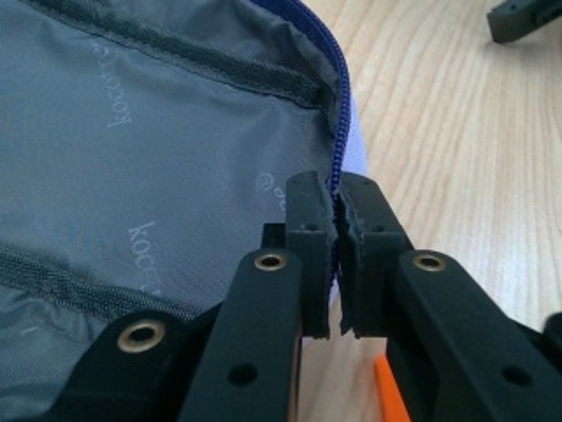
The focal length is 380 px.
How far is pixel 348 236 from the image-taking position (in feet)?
0.282

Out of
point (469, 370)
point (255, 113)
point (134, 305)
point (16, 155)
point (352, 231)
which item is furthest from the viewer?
point (255, 113)

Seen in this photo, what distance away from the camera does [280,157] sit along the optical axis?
153 millimetres

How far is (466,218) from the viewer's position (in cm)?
15.0

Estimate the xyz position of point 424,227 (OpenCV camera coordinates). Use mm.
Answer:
(56, 7, 146)

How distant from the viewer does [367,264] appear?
0.261 ft

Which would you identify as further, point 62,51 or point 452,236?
point 62,51

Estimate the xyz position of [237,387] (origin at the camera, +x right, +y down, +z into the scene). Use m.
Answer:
(-0.005, 0.023, 0.049)

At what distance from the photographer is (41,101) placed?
15.4 cm

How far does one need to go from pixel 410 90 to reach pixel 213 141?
97mm

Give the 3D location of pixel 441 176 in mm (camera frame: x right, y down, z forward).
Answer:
(69, -15, 158)

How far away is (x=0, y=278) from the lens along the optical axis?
0.366ft

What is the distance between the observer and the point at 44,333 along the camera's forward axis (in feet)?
0.347

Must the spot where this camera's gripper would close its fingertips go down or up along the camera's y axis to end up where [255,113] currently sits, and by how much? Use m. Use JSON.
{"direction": "up", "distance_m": 0.048}

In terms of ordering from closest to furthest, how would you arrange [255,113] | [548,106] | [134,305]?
[134,305], [255,113], [548,106]

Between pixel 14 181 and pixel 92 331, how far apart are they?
0.200 feet

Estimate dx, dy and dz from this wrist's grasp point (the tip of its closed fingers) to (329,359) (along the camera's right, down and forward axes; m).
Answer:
(-0.001, 0.041, 0.010)

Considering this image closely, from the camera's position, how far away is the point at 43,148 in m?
0.141

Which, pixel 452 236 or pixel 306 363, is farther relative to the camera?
pixel 452 236

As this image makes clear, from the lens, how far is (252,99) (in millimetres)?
167

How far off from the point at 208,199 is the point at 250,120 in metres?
0.044

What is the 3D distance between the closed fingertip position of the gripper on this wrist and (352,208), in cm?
2.3

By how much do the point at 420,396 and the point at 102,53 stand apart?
0.178m

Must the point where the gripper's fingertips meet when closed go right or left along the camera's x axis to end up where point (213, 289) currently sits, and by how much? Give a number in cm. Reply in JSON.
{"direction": "left", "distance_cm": 3.8}

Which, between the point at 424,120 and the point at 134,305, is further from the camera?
the point at 424,120

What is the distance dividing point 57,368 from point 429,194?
0.455 feet

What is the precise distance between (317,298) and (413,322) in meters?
0.022
